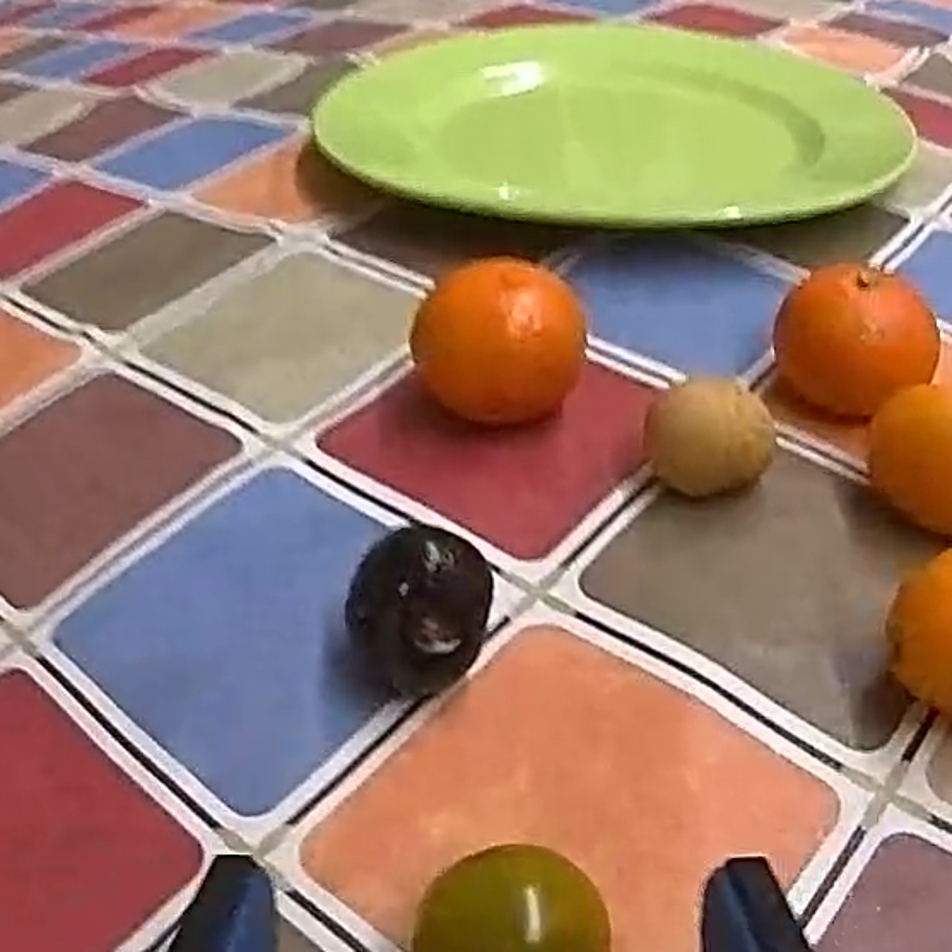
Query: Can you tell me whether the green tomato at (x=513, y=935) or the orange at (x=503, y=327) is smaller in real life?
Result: the green tomato
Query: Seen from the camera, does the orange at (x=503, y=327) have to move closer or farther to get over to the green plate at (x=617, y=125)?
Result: farther
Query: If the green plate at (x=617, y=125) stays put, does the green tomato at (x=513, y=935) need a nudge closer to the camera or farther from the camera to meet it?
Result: farther
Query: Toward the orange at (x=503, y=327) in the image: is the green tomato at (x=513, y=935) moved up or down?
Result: up
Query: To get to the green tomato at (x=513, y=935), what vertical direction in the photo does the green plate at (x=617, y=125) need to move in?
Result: down
